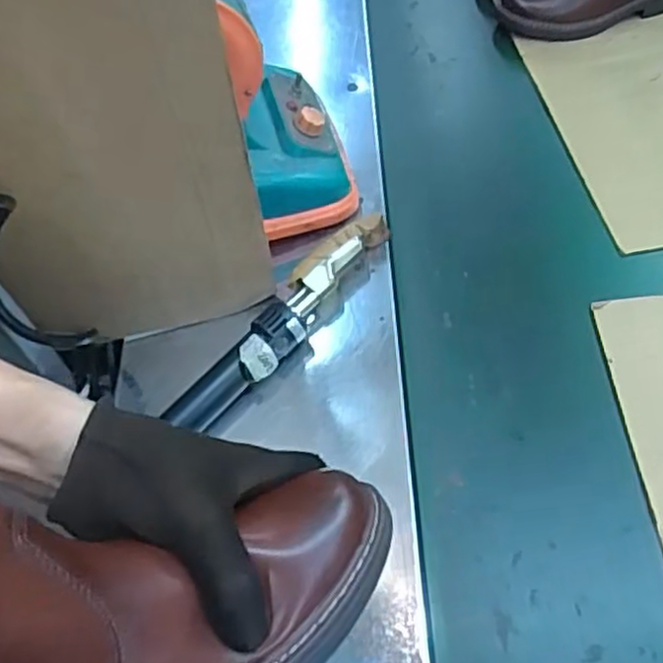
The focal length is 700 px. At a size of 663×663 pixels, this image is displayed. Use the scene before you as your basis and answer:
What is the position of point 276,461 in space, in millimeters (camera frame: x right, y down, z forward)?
(-27, 64, 363)

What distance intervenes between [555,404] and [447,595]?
0.172 metres

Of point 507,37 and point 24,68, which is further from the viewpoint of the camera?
point 507,37

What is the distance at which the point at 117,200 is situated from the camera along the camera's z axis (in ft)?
1.564

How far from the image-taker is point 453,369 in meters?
0.597

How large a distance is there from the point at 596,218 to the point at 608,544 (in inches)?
12.60

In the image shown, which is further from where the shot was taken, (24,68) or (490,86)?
(490,86)

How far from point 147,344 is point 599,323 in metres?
0.396

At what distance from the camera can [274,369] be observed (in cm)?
56.6

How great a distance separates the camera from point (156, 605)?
293mm

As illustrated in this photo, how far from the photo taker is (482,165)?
2.390 ft

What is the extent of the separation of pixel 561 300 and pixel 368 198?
0.206 m

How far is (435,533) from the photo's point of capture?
1.743 ft

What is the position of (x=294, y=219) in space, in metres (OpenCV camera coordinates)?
(-0.033, -0.102, 0.631)

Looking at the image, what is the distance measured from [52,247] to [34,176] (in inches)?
3.02

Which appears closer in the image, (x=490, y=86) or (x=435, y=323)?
(x=435, y=323)

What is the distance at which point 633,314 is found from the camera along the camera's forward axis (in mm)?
612

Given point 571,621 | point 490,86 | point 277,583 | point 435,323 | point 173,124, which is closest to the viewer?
point 277,583

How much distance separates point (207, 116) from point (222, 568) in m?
0.256

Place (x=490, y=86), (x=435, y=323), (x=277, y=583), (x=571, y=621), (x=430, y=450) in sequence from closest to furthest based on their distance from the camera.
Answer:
(x=277, y=583)
(x=571, y=621)
(x=430, y=450)
(x=435, y=323)
(x=490, y=86)

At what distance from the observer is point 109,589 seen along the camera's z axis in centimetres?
28.8

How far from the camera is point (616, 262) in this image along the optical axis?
2.116ft

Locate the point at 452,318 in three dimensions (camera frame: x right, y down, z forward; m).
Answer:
(0.110, -0.012, 0.627)
